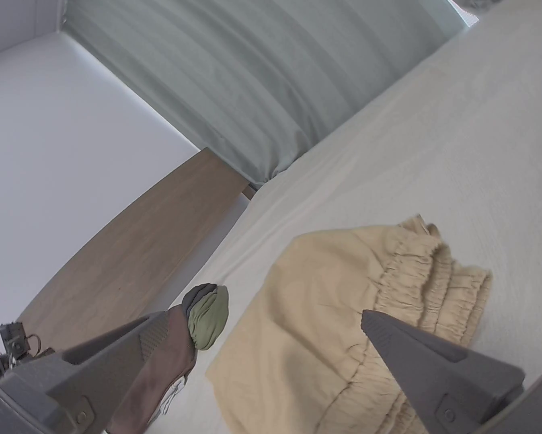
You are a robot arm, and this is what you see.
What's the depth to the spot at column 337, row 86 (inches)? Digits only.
33.2
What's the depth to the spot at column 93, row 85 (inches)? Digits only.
41.6
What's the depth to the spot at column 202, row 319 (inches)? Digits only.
15.1
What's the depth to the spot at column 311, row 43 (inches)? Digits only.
29.2
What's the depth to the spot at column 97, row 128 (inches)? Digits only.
39.2
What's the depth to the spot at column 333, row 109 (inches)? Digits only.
36.3
